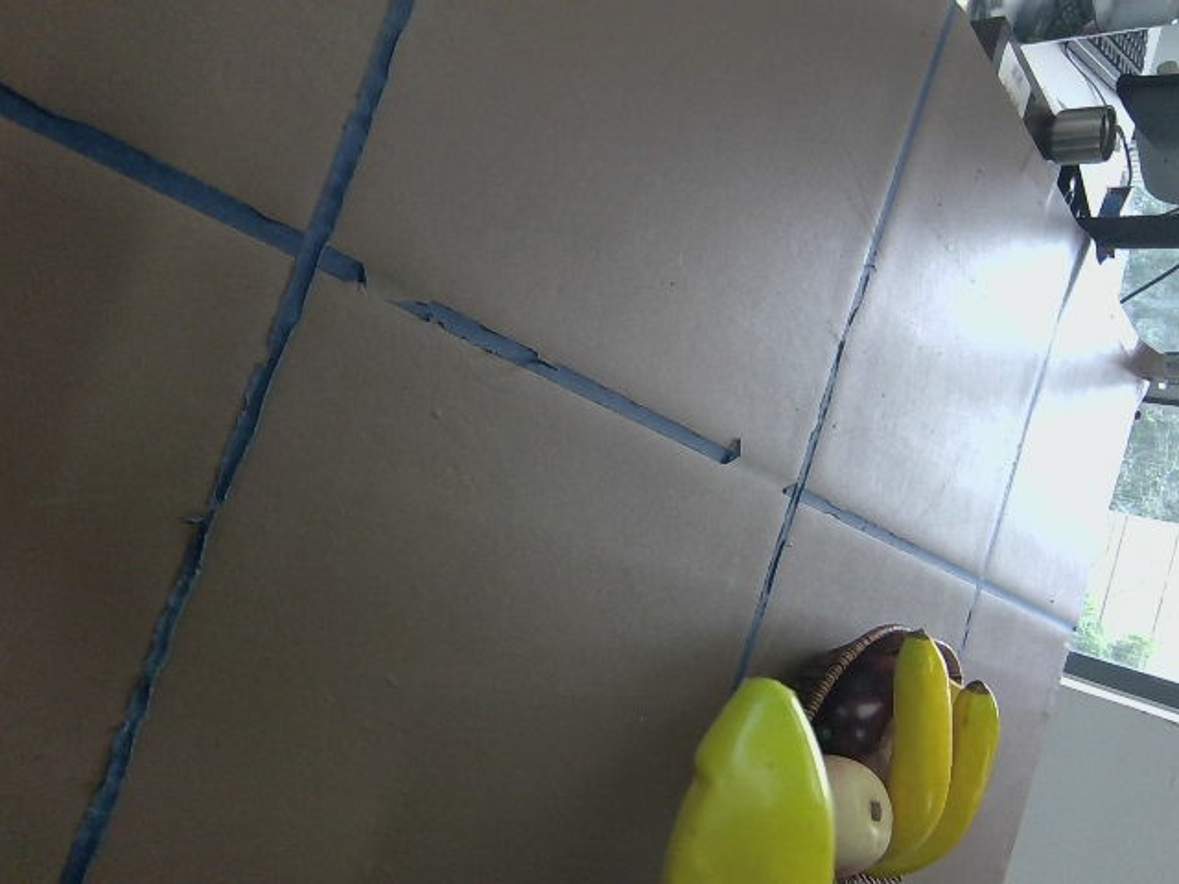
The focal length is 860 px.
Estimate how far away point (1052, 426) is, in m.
0.969
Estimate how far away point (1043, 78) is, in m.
0.930
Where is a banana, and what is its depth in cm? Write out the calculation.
Pixel: (923, 732)
Opposite edges: (894, 752), (950, 759)
Size in the image = √((950 − 894)² + (759 − 752)²) = 56 px
True size ≈ 3.9 cm
Distance = focal length × true size / size in the image = 860 × 3.9 / 56 = 59.9 cm
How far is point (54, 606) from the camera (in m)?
0.289
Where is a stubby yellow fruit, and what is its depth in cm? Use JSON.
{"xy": [861, 802], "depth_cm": 59.1}
